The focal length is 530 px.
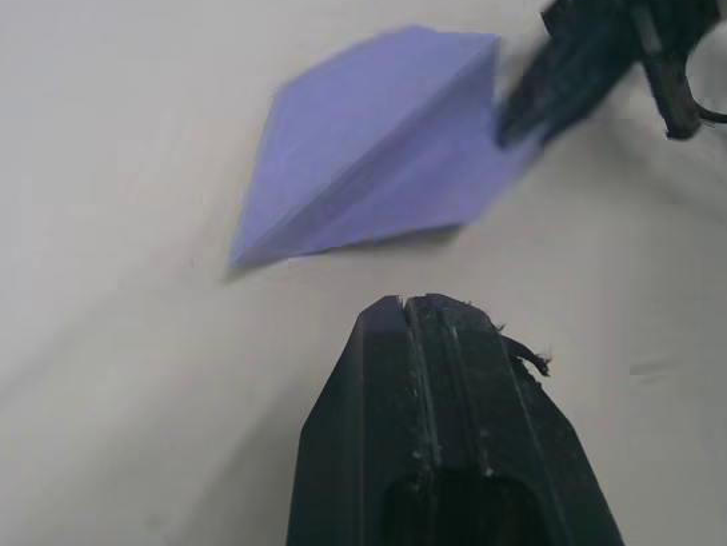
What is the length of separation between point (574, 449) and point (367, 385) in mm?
26

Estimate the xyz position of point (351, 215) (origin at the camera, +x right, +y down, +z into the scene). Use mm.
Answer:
(-4, -20, 186)

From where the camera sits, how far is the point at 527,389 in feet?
0.229

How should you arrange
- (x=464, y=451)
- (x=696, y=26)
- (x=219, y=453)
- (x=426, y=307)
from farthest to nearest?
(x=696, y=26)
(x=219, y=453)
(x=426, y=307)
(x=464, y=451)

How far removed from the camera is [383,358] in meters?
0.069

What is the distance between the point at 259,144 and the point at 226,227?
0.129ft

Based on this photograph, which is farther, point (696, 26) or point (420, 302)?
point (696, 26)

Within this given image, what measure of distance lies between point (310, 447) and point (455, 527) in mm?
21

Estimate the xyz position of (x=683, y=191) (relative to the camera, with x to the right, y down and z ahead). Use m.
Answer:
(0.143, -0.036, 0.229)

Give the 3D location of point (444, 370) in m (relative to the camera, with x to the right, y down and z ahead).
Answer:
(0.010, 0.012, 0.067)

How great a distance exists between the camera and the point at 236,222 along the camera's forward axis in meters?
0.181

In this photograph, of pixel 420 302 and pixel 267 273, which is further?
pixel 267 273

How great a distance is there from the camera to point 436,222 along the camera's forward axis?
0.190 metres

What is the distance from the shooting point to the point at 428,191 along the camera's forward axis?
0.194 metres

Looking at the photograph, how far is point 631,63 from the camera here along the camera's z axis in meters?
0.193

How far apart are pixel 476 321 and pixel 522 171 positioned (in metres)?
0.150

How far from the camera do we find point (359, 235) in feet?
0.600

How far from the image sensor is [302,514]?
6.1 centimetres

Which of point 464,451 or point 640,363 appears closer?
point 464,451

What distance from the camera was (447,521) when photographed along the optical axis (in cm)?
5.8

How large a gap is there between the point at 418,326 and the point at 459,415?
1.6 cm

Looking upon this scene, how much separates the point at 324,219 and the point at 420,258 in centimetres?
3.6

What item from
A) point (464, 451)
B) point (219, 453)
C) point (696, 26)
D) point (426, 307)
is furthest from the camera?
point (696, 26)
